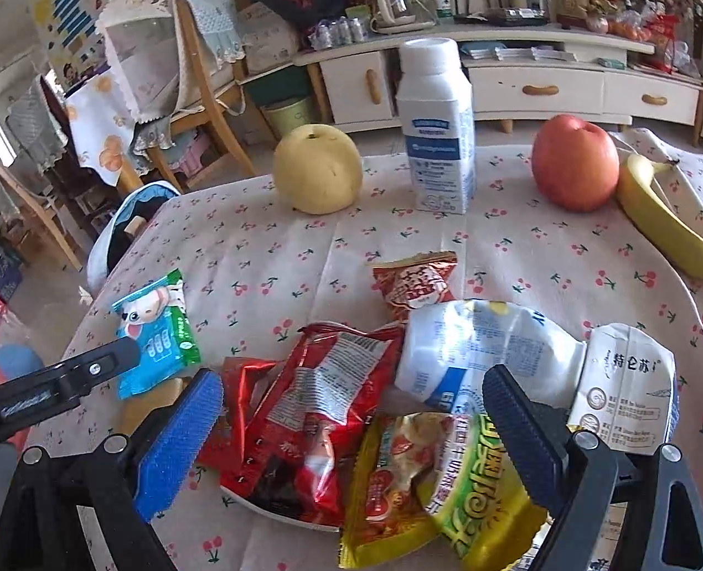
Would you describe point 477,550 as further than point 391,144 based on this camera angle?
No

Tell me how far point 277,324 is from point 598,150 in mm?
273

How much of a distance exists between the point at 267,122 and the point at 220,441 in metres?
1.614

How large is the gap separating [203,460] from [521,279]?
23.0 centimetres

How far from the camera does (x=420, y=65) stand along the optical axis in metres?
0.189

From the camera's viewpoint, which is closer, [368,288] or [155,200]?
[368,288]

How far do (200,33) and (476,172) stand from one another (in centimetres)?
120.8

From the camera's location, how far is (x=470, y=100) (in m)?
0.208

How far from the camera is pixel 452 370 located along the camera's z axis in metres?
0.146

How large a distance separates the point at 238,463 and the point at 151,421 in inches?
3.91

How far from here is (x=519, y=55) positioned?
943 millimetres

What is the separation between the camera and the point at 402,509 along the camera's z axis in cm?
11.5

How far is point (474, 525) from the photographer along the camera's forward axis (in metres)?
0.098

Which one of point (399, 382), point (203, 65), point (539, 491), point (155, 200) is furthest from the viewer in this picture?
point (203, 65)

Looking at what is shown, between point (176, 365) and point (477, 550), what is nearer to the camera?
point (477, 550)

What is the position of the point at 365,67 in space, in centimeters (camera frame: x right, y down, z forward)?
(4.9, -81.9, 109.6)

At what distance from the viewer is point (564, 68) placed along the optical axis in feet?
2.873

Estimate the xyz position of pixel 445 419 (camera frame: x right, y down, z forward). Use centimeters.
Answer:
(4.0, 5.7, 13.4)

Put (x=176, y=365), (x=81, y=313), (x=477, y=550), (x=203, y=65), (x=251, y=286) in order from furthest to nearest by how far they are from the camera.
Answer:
(x=81, y=313)
(x=203, y=65)
(x=251, y=286)
(x=176, y=365)
(x=477, y=550)

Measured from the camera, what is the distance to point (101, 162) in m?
1.015

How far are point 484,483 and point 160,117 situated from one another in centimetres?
152.1

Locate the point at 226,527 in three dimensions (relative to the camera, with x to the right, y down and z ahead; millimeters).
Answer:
(-70, 135, 145)

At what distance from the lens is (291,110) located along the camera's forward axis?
133.9 cm
